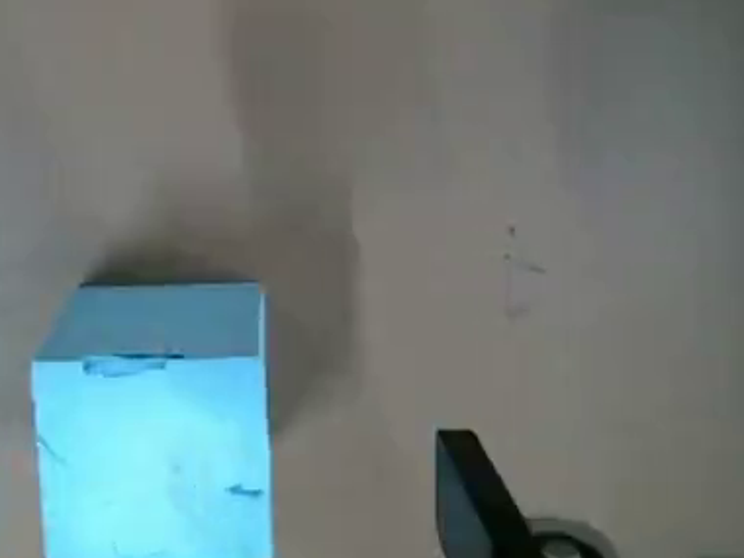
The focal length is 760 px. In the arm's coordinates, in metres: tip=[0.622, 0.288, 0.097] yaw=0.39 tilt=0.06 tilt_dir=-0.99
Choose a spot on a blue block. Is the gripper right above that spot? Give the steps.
Blue block: at (155, 423)
Where the gripper would land: (223, 397)
Gap right in the picture: about -0.016 m
Gap up in the picture: about -0.007 m
Picture right, in the arm's axes = (cos(yaw), sin(yaw)) = (cos(0.39), sin(0.39)) = (0.925, 0.380)
Picture up, in the arm's axes = (-sin(yaw), cos(yaw)) = (-0.380, 0.925)
Move = gap right * picture right + gap up * picture up = -0.016 * (0.925, 0.380) + (-0.007) * (-0.380, 0.925) = (-0.012, -0.013) m
New position = tip + move = (0.622, 0.288) + (-0.012, -0.013) = (0.610, 0.275) m
Distance to move = sqrt((-0.012)^2 + (-0.013)^2) = 0.018 m
Lined up (within 0.02 m)? 0.018 < 0.02, so yes
